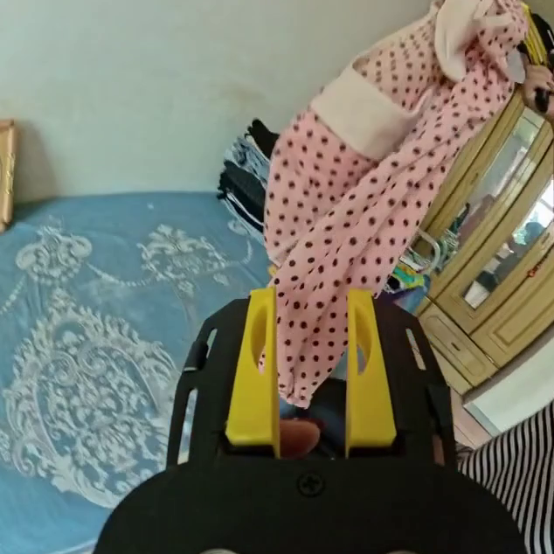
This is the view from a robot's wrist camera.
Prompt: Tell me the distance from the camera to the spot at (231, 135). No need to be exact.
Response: Depth: 1150 millimeters.

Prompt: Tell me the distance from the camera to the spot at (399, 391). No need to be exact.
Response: Depth: 65 millimeters.

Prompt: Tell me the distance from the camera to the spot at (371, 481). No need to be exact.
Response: Depth: 41 millimeters.

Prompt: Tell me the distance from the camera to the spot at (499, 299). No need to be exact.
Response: Depth: 1312 millimeters.

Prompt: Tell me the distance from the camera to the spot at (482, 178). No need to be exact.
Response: Depth: 1283 millimeters.

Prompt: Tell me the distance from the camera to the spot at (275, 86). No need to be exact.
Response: Depth: 1081 millimeters.

